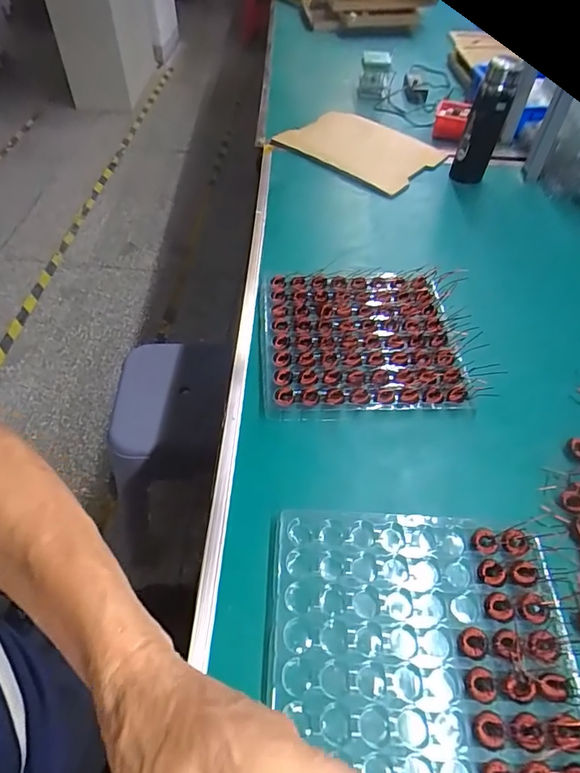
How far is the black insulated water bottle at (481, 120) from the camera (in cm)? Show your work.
Endpoints: (509, 58), (463, 184)
True size ≈ 30.8 cm
Size in pixels = √((509 - 463)² + (184 - 58)²) = 134 px
Focal length ≈ 470 px
Distance from the camera = focal length × true size / size in pixels = 470 × 30.8 / 134 = 108.0 cm
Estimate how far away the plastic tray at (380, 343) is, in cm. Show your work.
Endpoints: (260, 341), (462, 336)
True size ≈ 30.8 cm
Size in pixels = √((462 - 260)² + (341 - 336)²) = 202 px
Distance from the camera = focal length × true size / size in pixels = 470 × 30.8 / 202 = 71.7 cm
